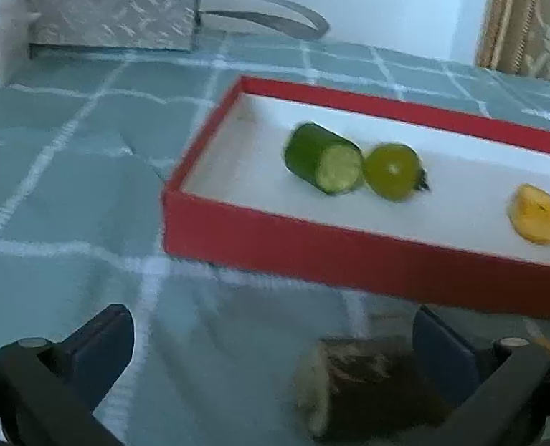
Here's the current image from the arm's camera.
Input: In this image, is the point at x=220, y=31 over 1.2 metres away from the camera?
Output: No.
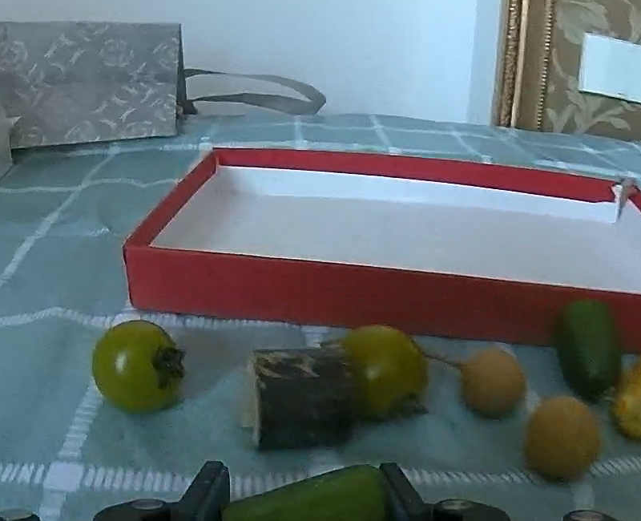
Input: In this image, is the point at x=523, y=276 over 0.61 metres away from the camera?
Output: No.
